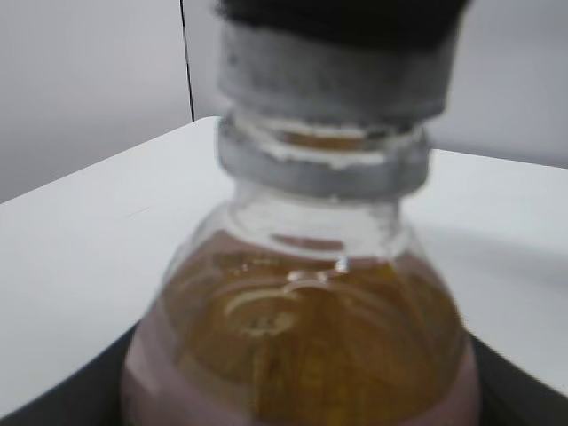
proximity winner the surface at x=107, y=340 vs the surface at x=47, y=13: The surface at x=107, y=340
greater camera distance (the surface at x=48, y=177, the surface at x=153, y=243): The surface at x=48, y=177
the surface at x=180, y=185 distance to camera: 507 millimetres
